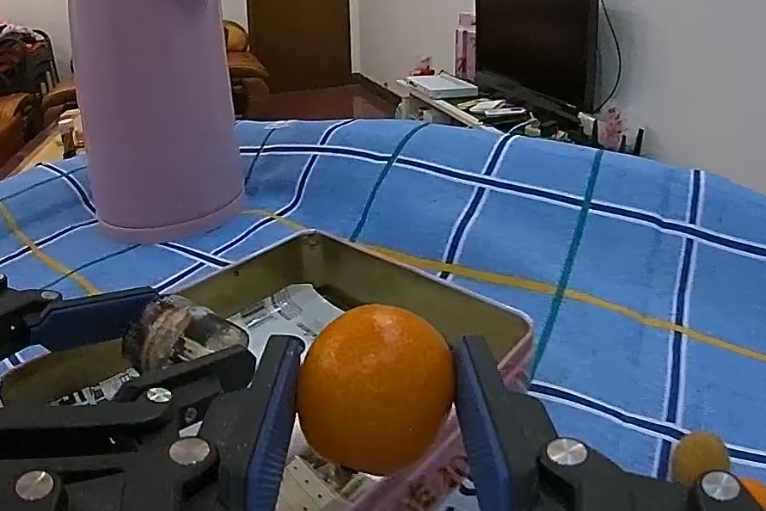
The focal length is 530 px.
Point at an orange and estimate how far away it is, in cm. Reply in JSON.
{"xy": [373, 400], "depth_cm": 10.4}
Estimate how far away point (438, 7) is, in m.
2.836
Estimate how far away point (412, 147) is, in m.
0.423
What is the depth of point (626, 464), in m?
0.193
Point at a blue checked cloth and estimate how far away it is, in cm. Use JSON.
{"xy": [698, 283], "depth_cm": 28.8}
